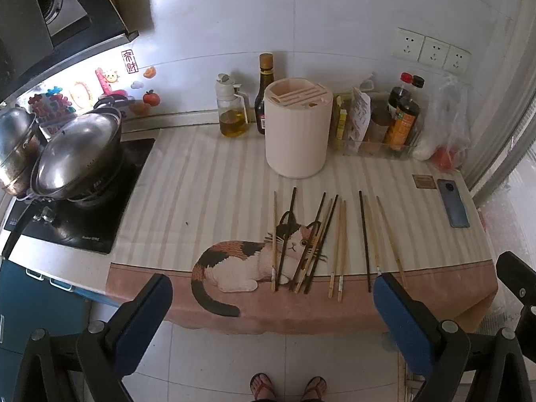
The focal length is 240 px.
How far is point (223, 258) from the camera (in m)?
0.471
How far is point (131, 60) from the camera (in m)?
0.507
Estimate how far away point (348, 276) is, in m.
0.447
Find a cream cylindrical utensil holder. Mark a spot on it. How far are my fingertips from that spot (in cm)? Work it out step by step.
Where the fingertips would meet: at (271, 266), depth ≈ 13.1 cm
Cream cylindrical utensil holder: at (296, 127), depth ≈ 45.1 cm
Ahead = object depth − fingertip depth = 45.1 − 13.1 = 32.0 cm
Right of the fingertips ≈ 4.8 cm
Down from the fingertips ≈ -18.3 cm
Straight-line distance = √(ahead² + right² + down²) = √(32.0² + 4.8² + (-18.3)²) = 37.2 cm
